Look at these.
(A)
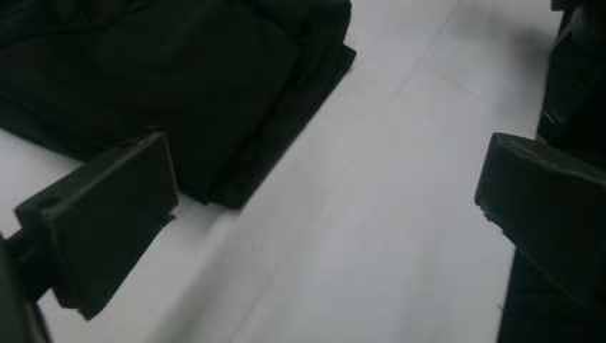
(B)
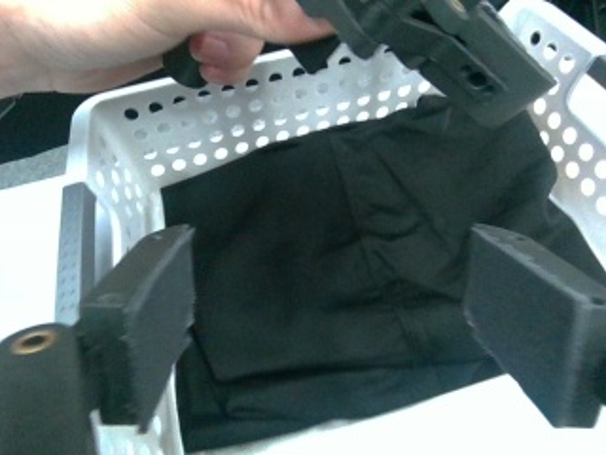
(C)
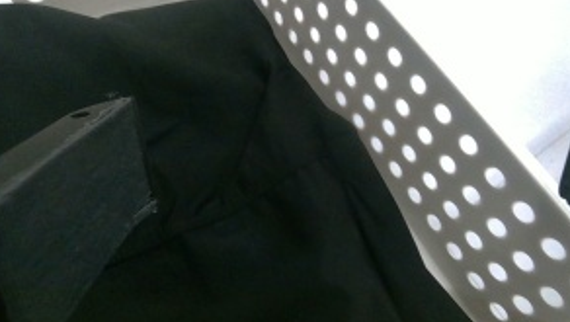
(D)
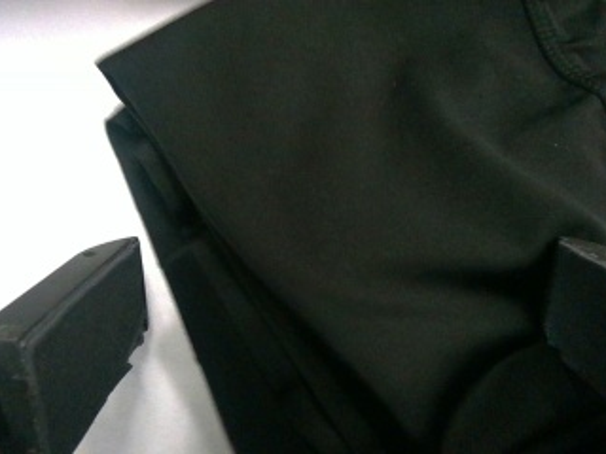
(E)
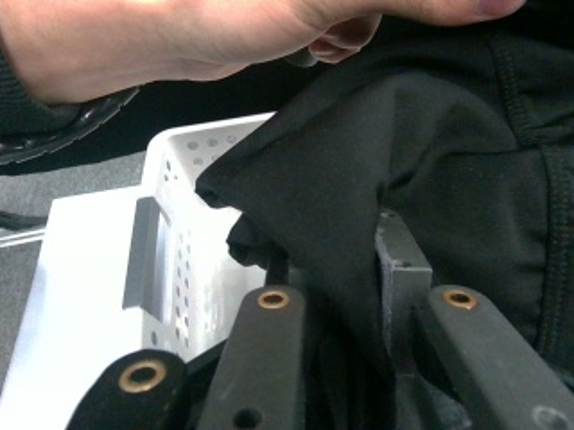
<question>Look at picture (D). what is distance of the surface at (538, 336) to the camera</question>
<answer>8.8 cm</answer>
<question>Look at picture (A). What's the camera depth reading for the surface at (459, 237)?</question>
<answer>17.7 cm</answer>
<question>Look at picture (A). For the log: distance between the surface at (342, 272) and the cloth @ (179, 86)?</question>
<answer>12.5 cm</answer>
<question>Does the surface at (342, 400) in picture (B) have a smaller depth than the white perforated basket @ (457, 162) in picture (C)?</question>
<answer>Nope</answer>
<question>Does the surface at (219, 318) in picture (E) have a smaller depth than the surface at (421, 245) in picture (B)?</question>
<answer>Nope</answer>
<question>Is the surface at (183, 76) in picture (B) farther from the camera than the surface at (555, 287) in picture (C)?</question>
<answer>Yep</answer>
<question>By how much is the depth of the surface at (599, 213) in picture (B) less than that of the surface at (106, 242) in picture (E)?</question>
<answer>9.4 cm</answer>
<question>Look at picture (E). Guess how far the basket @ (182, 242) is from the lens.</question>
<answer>28.9 cm</answer>
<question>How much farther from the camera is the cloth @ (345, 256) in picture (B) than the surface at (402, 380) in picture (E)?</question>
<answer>16.5 cm</answer>
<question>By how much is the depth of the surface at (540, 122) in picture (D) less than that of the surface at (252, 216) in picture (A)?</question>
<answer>5.2 cm</answer>
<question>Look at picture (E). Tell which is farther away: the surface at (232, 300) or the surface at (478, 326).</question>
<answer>The surface at (232, 300)</answer>
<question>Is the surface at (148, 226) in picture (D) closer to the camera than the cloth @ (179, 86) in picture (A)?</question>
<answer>Yep</answer>
